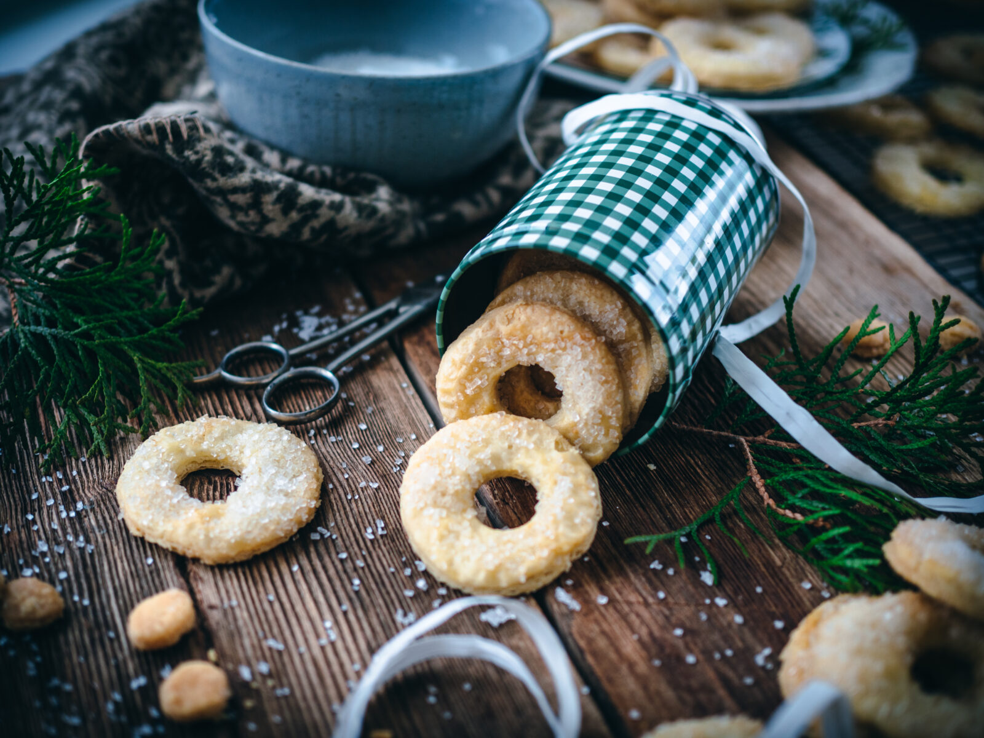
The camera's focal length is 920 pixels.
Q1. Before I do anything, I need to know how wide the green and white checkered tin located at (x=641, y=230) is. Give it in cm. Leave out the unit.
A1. 8.1

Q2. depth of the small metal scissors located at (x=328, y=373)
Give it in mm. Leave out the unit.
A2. 305

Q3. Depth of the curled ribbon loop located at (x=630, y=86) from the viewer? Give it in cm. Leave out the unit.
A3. 35.9

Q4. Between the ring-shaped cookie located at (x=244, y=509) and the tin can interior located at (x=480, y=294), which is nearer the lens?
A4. ring-shaped cookie

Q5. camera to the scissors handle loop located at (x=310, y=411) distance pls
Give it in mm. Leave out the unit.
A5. 294

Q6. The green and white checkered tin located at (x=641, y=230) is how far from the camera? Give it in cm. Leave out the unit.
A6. 25.7

